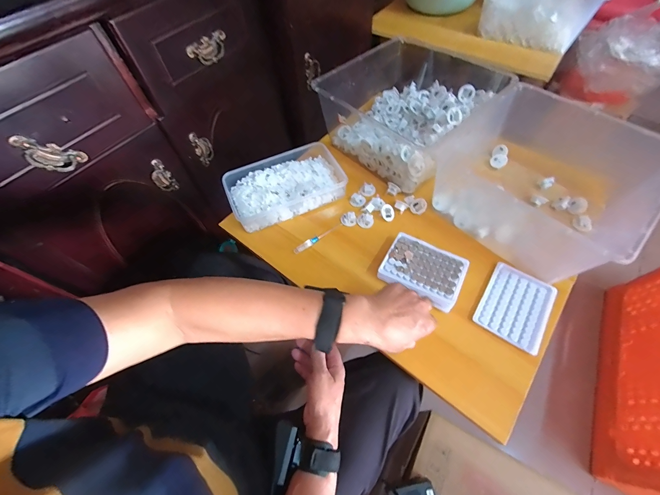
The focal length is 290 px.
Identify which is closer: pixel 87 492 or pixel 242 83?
pixel 87 492

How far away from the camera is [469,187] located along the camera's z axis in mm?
589

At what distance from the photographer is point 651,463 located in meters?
0.610

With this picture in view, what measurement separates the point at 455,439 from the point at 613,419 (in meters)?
0.515

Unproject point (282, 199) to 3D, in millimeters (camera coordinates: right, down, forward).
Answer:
(-101, -101, 605)

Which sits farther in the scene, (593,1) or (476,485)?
(593,1)

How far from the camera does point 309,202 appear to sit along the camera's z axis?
58.1cm

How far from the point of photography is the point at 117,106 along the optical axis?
48.9 cm

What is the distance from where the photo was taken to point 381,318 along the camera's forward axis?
355 mm

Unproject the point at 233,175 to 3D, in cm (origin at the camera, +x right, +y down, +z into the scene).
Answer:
(-20.7, -15.4, 60.9)

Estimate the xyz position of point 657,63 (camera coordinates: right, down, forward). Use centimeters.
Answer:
(96.9, -54.4, 84.3)

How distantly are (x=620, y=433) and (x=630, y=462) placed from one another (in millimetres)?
59

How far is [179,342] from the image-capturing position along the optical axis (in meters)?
0.324

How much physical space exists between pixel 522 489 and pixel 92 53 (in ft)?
3.258

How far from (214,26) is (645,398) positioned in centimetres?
123.6

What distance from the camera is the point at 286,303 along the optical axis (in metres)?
0.335

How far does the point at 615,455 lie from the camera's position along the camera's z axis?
67.3cm

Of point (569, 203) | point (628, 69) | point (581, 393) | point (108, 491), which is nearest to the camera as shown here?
point (108, 491)

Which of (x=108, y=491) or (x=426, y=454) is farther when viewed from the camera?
(x=426, y=454)

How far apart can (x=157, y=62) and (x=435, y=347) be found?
2.303ft

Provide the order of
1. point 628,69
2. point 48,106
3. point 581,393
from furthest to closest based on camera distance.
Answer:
point 628,69, point 581,393, point 48,106

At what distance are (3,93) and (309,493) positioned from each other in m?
0.653

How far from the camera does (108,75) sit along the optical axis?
1.522ft
